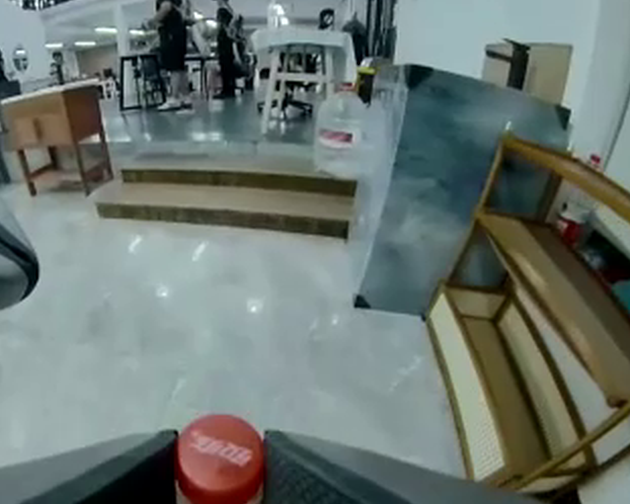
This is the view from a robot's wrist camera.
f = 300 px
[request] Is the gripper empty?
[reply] No, it's holding something.
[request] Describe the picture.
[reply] A gripper holds a red-capped object above a shiny pale floor, with low steps, a wooden shelf, a large grey panel, a wooden cabinet and people in the background.
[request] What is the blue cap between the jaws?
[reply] The cap there is red, not blue.
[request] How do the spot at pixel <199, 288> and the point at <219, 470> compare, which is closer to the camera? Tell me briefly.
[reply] Pretty sure it's the point at <219, 470>.
